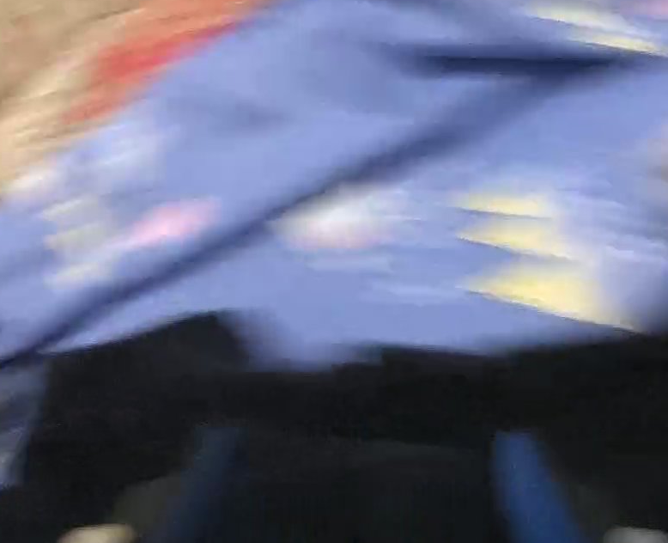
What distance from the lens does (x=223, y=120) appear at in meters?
0.52

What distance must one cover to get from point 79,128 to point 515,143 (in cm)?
52.8

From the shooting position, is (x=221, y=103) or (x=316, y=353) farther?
(x=221, y=103)

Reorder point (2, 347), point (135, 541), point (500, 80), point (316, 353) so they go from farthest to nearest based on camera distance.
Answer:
point (2, 347), point (500, 80), point (316, 353), point (135, 541)

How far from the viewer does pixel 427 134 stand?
1.428ft

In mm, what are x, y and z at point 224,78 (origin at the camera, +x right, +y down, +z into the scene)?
(-115, -202, 520)

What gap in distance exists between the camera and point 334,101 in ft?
1.56

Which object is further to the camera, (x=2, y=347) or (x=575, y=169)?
(x=2, y=347)

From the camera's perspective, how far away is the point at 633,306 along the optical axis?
0.764 ft

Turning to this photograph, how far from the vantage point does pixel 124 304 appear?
50.9 centimetres

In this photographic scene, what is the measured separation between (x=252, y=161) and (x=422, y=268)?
0.23 metres

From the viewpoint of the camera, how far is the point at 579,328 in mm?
245

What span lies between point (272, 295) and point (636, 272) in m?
0.25

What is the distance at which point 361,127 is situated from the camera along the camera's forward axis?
0.46 metres

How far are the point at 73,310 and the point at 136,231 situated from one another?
0.12m

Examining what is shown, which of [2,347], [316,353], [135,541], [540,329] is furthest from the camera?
[2,347]

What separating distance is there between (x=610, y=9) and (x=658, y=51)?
7.5 cm

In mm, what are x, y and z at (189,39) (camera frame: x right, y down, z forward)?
(-184, -294, 607)

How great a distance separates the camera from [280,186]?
477 mm

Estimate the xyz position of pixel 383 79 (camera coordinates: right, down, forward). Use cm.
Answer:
(4.3, -17.6, 46.1)

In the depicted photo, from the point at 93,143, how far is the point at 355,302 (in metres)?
0.43

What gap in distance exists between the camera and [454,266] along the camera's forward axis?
1.063 feet

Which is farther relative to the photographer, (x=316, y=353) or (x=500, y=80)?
(x=500, y=80)
